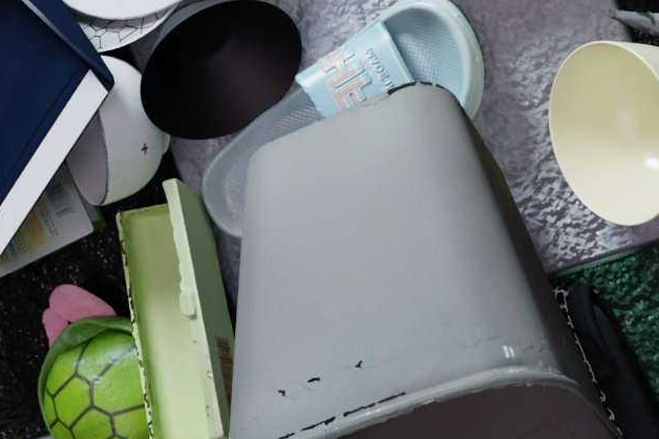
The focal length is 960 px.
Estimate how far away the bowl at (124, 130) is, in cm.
72.7
